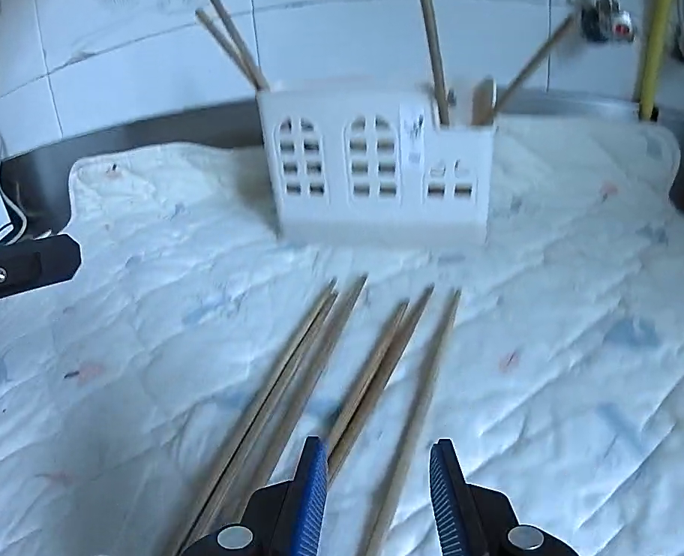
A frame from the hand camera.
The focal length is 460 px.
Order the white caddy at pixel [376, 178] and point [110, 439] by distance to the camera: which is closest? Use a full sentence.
The white caddy at pixel [376, 178] and point [110, 439] differ in depth, and the closer of them is point [110, 439].
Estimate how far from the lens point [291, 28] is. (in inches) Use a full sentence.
Point [291, 28] is at a depth of 18.6 inches.
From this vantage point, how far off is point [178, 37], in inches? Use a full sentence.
Point [178, 37] appears at a camera distance of 19.3 inches.
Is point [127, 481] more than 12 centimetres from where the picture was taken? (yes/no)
Yes.
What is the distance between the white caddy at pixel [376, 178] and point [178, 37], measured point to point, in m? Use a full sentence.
The straight-line distance between the white caddy at pixel [376, 178] and point [178, 37] is 0.339 metres.
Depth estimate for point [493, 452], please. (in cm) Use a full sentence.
Point [493, 452] is at a depth of 21.2 centimetres.
